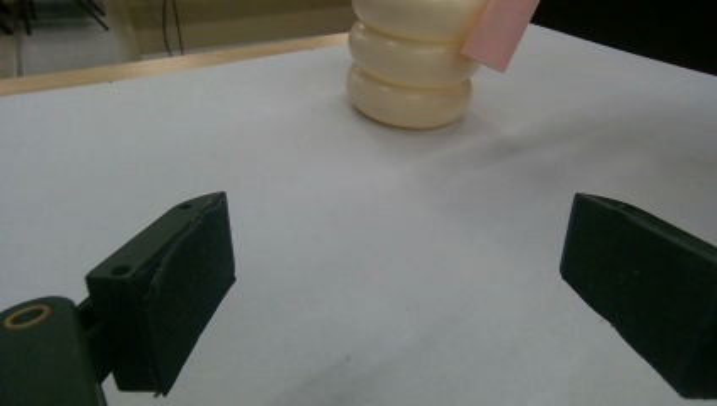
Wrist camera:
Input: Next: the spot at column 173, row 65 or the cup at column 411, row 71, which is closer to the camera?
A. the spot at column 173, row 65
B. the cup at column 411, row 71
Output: B
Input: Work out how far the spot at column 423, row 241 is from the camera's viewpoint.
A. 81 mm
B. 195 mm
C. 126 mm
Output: B
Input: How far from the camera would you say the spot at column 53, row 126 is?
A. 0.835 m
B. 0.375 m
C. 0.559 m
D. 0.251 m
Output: D
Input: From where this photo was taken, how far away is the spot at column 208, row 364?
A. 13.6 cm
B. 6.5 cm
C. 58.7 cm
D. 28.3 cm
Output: A
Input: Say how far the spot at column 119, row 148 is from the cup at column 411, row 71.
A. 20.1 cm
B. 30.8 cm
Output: A
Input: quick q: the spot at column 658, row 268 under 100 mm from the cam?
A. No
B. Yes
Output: B
